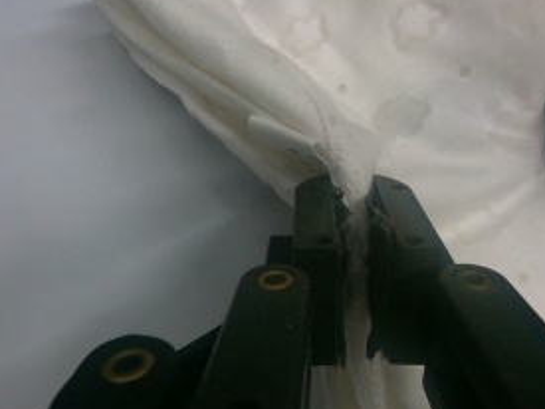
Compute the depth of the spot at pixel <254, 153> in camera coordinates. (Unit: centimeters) about 12 cm
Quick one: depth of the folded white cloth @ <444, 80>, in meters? about 0.11 m
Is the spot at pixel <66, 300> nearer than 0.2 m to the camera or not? yes
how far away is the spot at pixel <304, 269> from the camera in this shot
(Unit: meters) about 0.08 m
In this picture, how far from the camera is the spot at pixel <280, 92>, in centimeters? about 10 cm
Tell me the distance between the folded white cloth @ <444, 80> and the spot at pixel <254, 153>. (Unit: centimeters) about 6 cm
